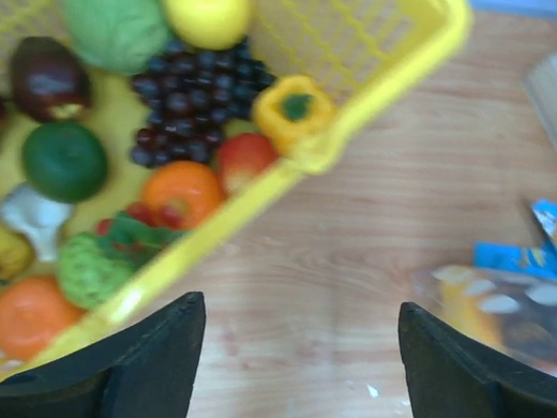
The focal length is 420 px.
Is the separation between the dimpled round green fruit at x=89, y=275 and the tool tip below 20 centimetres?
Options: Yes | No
No
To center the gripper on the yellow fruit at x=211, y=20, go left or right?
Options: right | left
left
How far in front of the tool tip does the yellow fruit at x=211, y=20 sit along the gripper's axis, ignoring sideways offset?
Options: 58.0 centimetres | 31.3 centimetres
31.3 centimetres
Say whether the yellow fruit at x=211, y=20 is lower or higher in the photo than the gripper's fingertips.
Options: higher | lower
higher
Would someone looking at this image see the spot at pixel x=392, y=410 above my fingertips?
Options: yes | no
no
